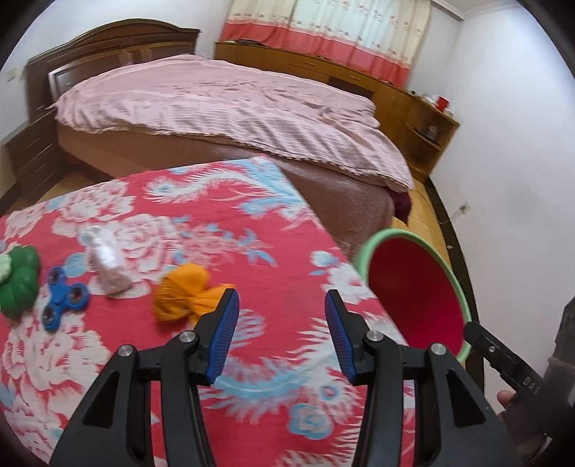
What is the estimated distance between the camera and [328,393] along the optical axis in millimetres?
147

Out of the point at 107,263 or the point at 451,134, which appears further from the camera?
the point at 451,134

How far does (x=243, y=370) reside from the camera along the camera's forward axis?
148mm

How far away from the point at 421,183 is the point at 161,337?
2488 millimetres

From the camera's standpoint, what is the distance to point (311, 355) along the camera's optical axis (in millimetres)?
169

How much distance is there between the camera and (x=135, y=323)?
14.7 cm

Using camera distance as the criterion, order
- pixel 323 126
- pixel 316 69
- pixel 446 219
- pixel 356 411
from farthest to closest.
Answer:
pixel 316 69, pixel 446 219, pixel 323 126, pixel 356 411

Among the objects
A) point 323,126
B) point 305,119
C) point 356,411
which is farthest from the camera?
point 305,119

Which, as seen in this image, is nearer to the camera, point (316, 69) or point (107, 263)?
point (107, 263)

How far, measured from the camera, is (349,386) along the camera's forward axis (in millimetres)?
153

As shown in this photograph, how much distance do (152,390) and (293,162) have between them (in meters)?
0.59

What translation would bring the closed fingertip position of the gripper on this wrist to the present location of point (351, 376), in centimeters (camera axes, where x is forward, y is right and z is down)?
(-6.5, 2.4, 1.5)

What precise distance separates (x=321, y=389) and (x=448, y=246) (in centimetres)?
163.7

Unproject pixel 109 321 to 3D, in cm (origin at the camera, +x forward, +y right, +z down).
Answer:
(13.8, -15.4, 7.4)

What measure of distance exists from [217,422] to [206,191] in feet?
0.86

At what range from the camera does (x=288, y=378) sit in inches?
5.94

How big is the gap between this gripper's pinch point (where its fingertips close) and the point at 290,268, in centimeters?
9.5

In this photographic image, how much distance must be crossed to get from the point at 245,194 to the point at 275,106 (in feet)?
2.28

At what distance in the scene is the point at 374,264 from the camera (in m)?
0.35

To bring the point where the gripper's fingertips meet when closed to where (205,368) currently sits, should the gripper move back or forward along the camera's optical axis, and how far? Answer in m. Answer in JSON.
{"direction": "back", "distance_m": 0.067}

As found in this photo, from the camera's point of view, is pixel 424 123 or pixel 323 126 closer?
pixel 323 126

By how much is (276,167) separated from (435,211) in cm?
185.6

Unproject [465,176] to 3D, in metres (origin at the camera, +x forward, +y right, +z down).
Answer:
(1.261, 1.435, -0.488)

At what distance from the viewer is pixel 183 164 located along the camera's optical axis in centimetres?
63.9

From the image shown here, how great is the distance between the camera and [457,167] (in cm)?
139.5

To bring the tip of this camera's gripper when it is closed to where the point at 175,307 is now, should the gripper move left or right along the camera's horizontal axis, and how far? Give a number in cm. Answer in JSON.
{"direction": "left", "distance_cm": 8.6}

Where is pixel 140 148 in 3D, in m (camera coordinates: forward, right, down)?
(0.640, -0.534, -0.331)
